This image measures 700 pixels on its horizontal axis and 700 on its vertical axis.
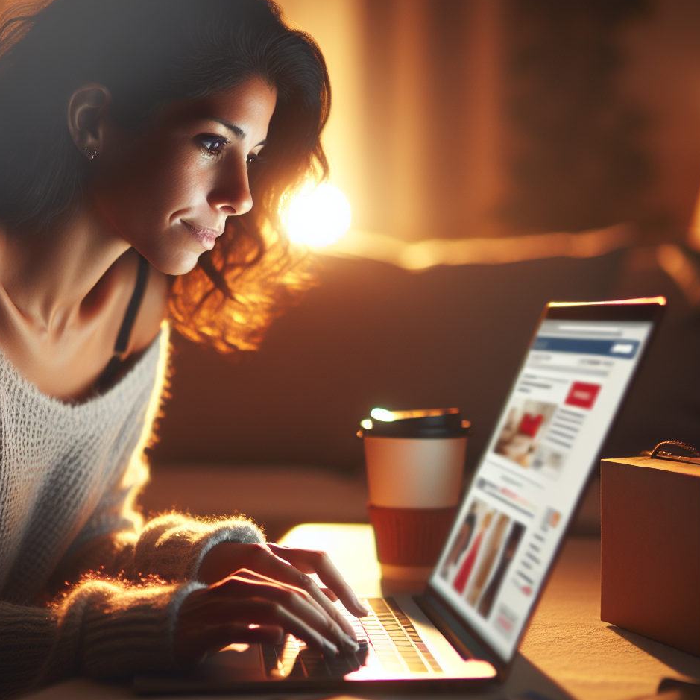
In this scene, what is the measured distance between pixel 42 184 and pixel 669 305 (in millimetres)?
1316

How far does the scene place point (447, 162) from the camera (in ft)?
10.8

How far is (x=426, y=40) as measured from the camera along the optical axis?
3247mm

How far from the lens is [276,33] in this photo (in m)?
1.01

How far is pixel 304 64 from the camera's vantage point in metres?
1.05

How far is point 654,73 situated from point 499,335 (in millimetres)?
2149

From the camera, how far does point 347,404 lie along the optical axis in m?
1.68

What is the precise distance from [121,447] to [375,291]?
2.55 ft

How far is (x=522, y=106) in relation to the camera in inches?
125

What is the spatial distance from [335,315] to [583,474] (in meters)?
1.28

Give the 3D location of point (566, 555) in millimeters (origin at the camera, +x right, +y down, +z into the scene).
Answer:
(262, 248, 884)

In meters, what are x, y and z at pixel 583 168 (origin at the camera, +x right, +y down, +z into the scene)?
(1.00, -0.77, 3.13)

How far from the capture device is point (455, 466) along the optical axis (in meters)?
0.81

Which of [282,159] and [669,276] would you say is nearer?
[282,159]

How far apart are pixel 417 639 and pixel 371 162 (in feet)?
9.48

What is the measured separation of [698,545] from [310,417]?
1200 mm

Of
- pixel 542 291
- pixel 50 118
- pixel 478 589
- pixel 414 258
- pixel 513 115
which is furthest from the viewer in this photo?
pixel 513 115

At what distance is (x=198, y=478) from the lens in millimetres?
1553

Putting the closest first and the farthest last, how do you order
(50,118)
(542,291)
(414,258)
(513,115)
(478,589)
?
(478,589) < (50,118) < (542,291) < (414,258) < (513,115)

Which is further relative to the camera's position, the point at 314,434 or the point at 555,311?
the point at 314,434

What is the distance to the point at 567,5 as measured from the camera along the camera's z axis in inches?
123

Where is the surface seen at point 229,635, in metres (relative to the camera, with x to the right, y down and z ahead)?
(-0.08, 0.20, 0.50)

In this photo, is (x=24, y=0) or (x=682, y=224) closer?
(x=24, y=0)
